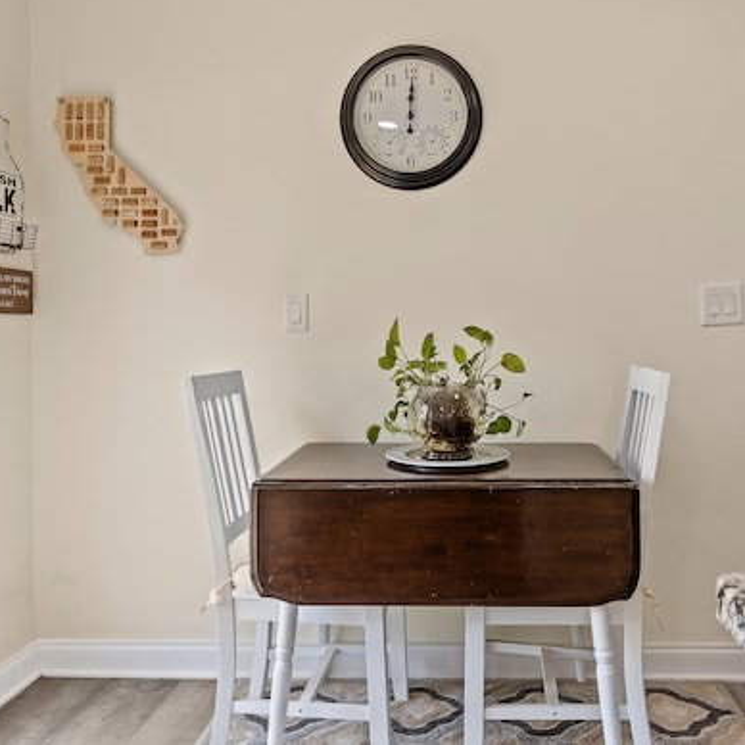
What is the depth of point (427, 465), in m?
1.88
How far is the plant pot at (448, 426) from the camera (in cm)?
189.9
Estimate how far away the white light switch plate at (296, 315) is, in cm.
233.8
